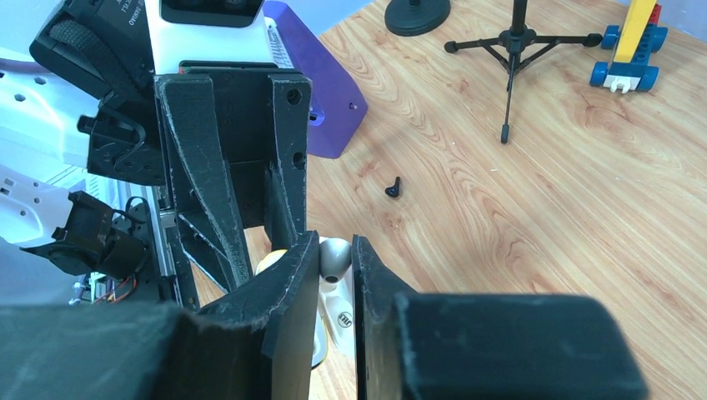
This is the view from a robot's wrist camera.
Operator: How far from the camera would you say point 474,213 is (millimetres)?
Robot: 414 millimetres
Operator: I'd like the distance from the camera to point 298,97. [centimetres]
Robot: 18.2 centimetres
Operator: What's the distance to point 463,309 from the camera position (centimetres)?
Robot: 3.3 centimetres
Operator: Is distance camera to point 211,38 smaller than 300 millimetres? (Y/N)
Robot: Y
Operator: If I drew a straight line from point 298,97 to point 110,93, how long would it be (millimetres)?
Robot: 146 millimetres
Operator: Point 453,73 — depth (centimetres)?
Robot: 52.3 centimetres
